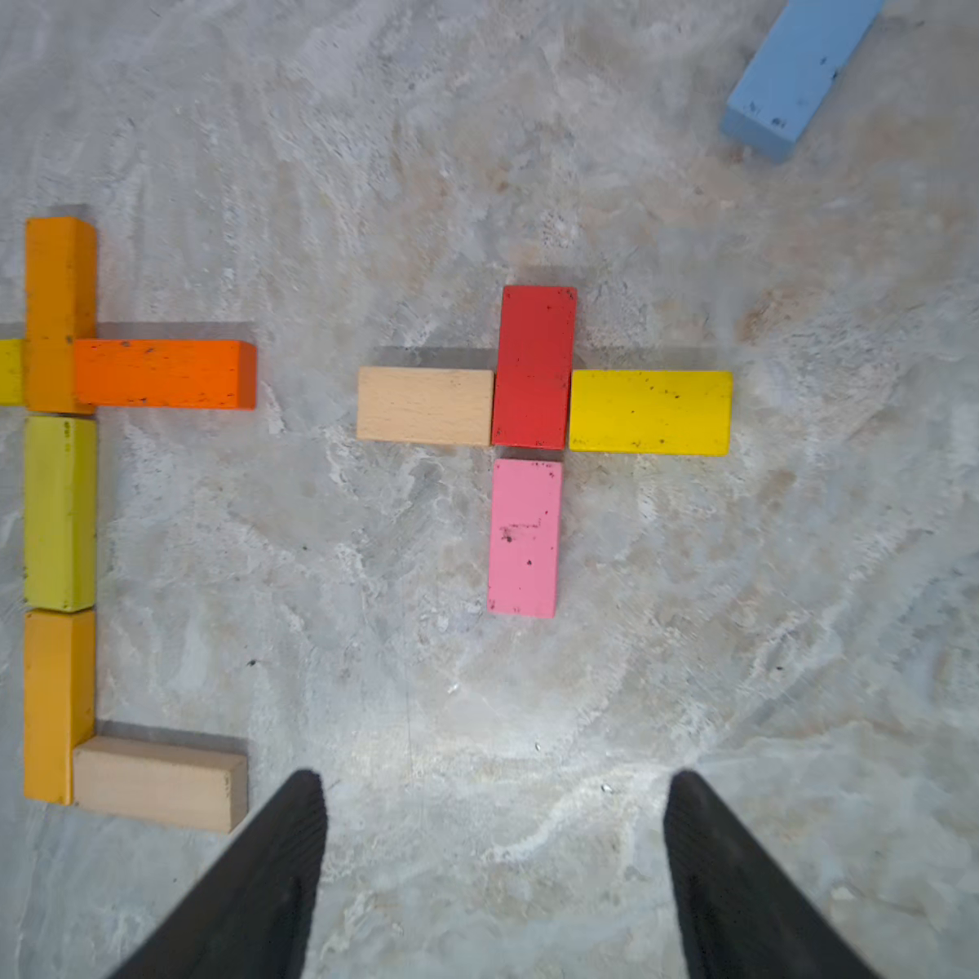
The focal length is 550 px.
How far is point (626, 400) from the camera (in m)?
0.216
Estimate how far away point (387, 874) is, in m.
0.258
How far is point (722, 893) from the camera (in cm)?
7.2
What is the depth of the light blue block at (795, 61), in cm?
19.9
